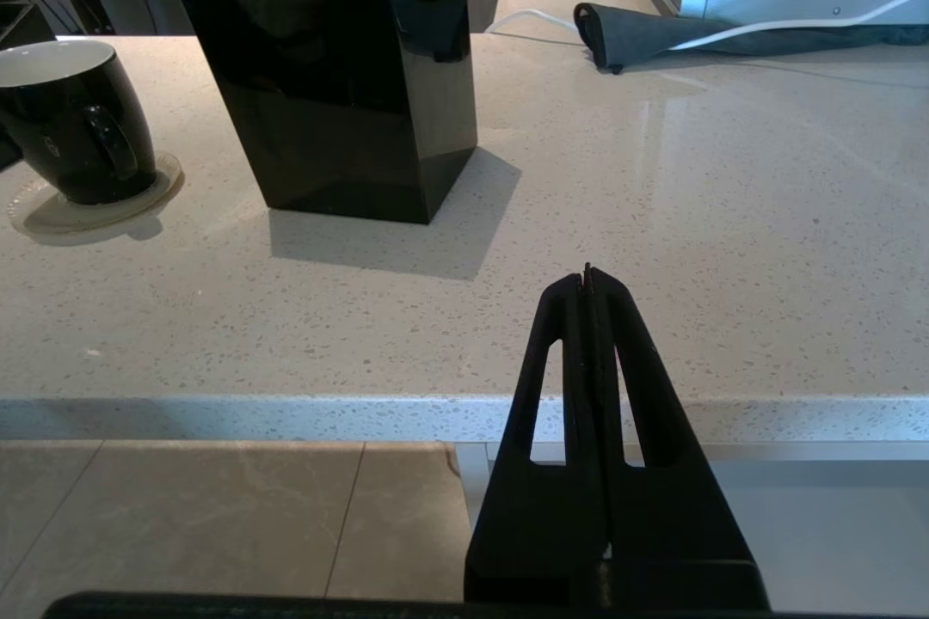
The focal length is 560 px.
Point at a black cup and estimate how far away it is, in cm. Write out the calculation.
Position in the image: (69, 120)
Edge pixels: (48, 41), (89, 205)
Span in the image = √((89 − 48)² + (205 − 41)²) = 169 px
True span ≈ 11.9 cm
Depth = focal length × true span / span in the image = 560 × 11.9 / 169 = 39.4 cm
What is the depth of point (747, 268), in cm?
36.3
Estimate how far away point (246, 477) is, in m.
1.195
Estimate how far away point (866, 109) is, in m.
0.549
